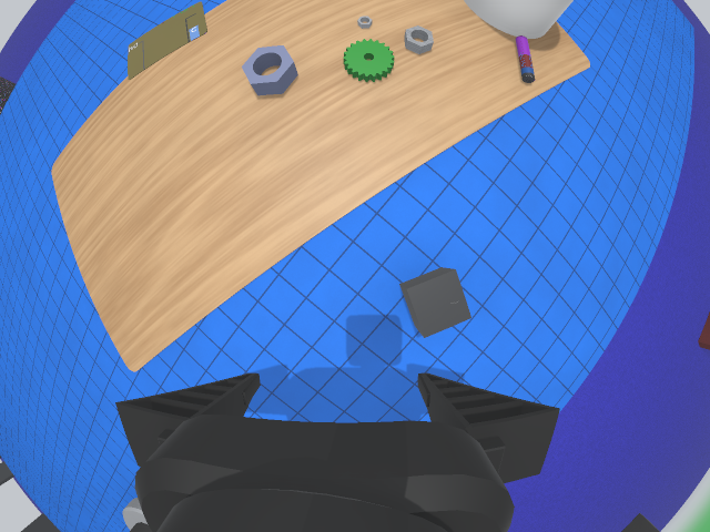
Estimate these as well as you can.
Estimate how far from the lens the block located at <436, 300> is. Roughly is fine. Tell me briefly.
Answer:
Looks like 16 cm.
Work out how far the battery located at <525, 59> is from the camera's viewpoint. Roughly is fine. Tell me briefly.
Answer:
17 cm.
camera to the gear located at <365, 67> distance pls
Roughly is fine. Tell me briefly.
Answer:
Roughly 17 cm from the viewpoint.
How far do you reckon the nut located at <266, 61> is from pixel <63, 302>? Roughly is fine. Answer in a sentence.
Answer:
I get 28 cm.
